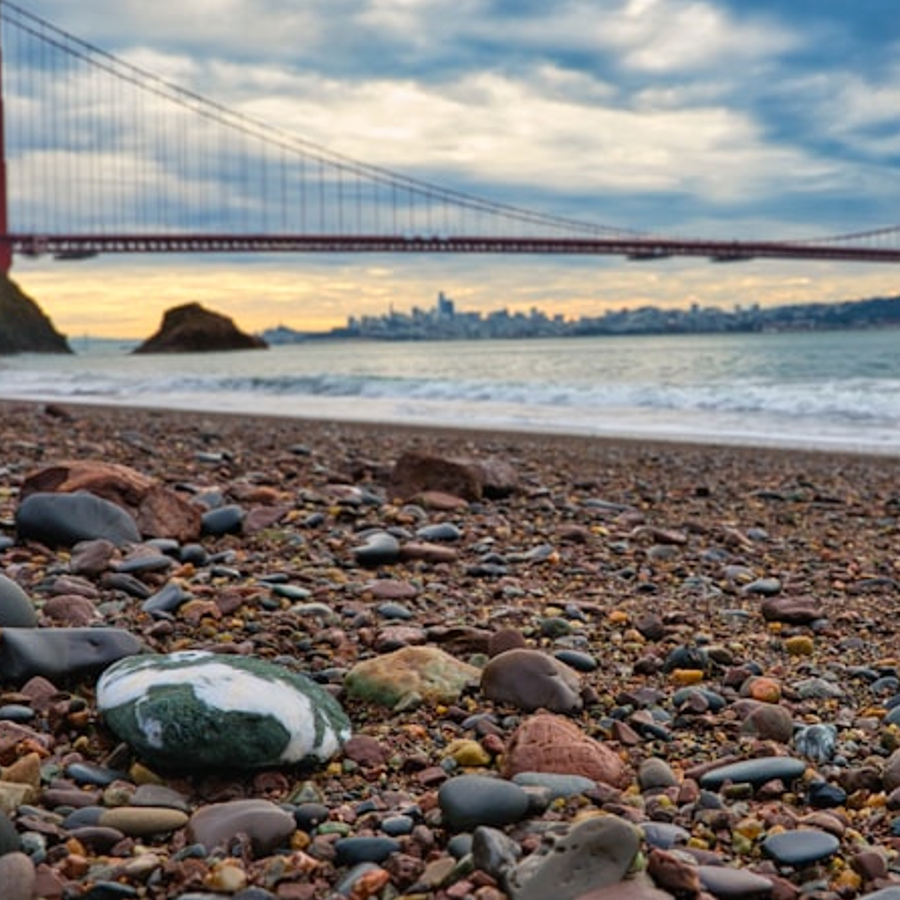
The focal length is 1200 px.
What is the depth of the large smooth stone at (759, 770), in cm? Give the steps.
Edges: (699, 782), (807, 764)
Real span ≈ 6.4 cm
Span in pixels = √((807 − 699)² + (782 − 764)²) = 109 px
Distance = focal length × real span / span in pixels = 1200 × 6.4 / 109 = 70.5 cm
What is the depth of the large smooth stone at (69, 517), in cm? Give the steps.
Edges: (13, 520), (135, 520)
Real span ≈ 12.5 cm
Span in pixels = 135 − 13 = 122 px
Distance = focal length × real span / span in pixels = 1200 × 12.5 / 122 = 123.0 cm
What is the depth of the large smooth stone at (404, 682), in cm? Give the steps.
Edges: (344, 690), (479, 668)
Real span ≈ 9.5 cm
Span in pixels = √((479 − 344)² + (690 − 668)²) = 137 px
Distance = focal length × real span / span in pixels = 1200 × 9.5 / 137 = 83.2 cm
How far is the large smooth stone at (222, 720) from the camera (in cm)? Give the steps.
Edges: (96, 710), (344, 710)
Real span ≈ 14.5 cm
Span in pixels = 344 − 96 = 248 px
Distance = focal length × real span / span in pixels = 1200 × 14.5 / 248 = 70.2 cm
